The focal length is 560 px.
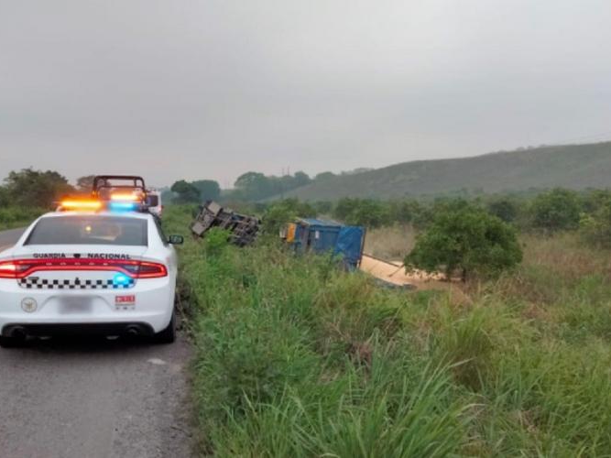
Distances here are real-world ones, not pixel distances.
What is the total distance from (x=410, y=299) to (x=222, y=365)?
3.97m

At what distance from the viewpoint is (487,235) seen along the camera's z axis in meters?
16.2

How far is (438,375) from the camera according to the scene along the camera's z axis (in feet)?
12.8

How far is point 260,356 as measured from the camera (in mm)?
3944

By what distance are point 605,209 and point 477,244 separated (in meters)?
6.64

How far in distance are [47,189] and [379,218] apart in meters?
29.9

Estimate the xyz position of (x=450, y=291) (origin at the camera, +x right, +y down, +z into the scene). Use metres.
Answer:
(1.86, 0.81, 7.22)

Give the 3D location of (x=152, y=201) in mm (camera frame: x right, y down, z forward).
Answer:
(-6729, -1186, 24191)

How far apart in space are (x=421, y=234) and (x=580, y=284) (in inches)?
203

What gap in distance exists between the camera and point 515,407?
403 centimetres

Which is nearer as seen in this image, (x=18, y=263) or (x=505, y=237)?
(x=18, y=263)

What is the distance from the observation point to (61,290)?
5.32 meters

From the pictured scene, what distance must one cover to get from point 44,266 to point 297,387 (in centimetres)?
305

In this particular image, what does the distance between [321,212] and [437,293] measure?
1772 inches

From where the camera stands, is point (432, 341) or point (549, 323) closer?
point (432, 341)

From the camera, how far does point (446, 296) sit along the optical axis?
6627 millimetres

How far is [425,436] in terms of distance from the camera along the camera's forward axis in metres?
2.83

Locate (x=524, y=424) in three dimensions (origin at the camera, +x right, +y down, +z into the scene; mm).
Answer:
(1465, 1310, 3771)

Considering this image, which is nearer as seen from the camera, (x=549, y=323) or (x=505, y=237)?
(x=549, y=323)

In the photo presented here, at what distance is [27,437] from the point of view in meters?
3.75

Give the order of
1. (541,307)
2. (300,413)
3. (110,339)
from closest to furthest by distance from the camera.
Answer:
(300,413) < (110,339) < (541,307)

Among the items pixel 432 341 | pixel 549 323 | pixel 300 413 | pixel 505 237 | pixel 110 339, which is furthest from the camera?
pixel 505 237

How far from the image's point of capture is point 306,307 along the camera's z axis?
6.20 meters
